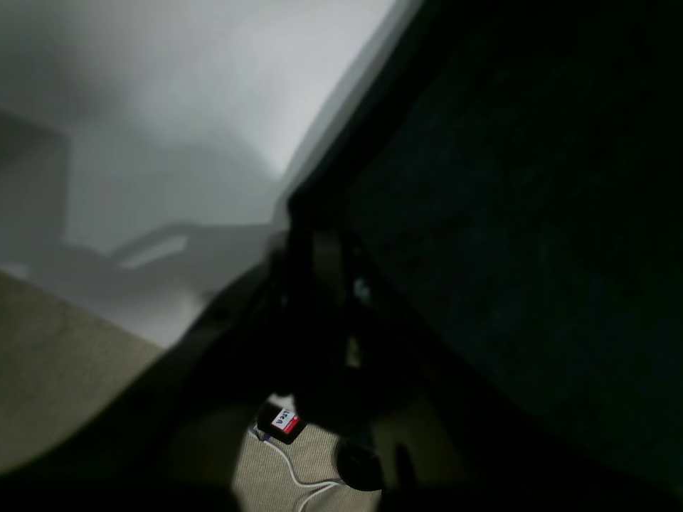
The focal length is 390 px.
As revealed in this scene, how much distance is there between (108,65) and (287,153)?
51 millimetres

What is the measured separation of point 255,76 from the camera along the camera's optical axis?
0.344ft

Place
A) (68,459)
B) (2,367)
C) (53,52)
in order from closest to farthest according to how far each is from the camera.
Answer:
(68,459), (53,52), (2,367)

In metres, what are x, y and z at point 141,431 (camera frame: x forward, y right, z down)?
(0.053, -0.029, 0.025)

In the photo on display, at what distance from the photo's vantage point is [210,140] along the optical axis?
4.16 inches

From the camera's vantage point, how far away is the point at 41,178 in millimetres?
99

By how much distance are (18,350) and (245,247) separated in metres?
0.916

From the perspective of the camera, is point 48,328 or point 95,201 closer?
point 95,201

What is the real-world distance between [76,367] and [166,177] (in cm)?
87.6

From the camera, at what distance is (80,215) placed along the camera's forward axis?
10.3 cm

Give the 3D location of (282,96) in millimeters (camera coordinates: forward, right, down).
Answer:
(108, -17, -45)

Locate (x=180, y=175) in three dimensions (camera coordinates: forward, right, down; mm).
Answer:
(106, -46, -23)

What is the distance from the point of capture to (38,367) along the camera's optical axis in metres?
0.755

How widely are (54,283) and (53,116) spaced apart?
48 mm

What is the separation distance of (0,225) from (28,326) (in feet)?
2.787

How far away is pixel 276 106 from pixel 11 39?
6.8cm

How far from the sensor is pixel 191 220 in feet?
0.362

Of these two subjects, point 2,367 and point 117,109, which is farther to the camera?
point 2,367

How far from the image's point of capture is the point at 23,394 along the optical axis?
76.1 centimetres

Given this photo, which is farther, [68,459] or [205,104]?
[205,104]

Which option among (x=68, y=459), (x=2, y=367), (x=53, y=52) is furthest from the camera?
(x=2, y=367)

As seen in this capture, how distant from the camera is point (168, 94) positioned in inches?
3.95

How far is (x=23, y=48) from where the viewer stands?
0.092 metres
